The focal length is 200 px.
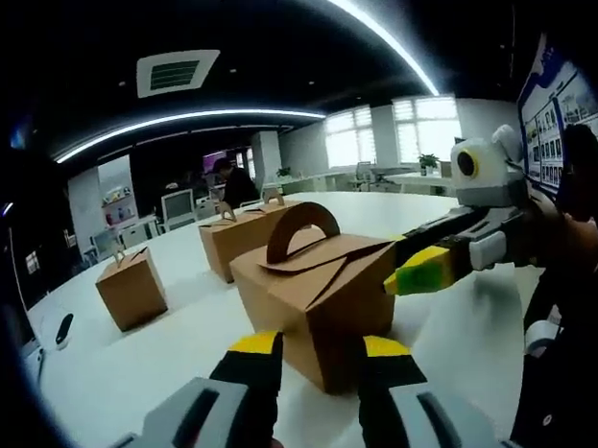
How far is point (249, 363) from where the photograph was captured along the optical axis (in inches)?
2.92

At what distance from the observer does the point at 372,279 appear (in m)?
0.121

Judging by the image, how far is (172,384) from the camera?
0.366 ft

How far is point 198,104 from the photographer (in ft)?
9.272

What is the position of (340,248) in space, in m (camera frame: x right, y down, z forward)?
(0.028, 0.017, 0.135)

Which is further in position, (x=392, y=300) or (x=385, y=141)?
(x=385, y=141)

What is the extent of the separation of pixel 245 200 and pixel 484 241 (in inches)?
97.54

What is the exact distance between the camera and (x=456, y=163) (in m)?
0.147

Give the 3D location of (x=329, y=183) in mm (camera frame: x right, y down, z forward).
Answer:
(726, -974, 4773)

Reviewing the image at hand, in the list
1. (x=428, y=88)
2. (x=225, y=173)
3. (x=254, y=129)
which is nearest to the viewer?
(x=225, y=173)

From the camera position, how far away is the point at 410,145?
3.892 m

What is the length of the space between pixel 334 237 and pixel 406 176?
7.748 feet

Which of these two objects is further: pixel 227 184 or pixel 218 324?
pixel 227 184

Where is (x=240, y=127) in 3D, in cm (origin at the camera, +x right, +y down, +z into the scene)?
(-160.6, -263.5, 488.5)

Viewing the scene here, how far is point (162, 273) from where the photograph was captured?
364mm

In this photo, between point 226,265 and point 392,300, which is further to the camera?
point 226,265

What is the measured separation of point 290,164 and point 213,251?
6552 millimetres

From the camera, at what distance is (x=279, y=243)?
0.128 metres

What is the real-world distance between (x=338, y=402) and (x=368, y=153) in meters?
5.264

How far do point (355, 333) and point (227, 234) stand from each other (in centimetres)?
22.6

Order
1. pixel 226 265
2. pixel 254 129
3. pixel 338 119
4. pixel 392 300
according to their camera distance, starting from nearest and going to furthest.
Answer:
1. pixel 392 300
2. pixel 226 265
3. pixel 338 119
4. pixel 254 129

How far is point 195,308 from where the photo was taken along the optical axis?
0.760 ft

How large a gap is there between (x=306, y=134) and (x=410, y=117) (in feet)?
10.273
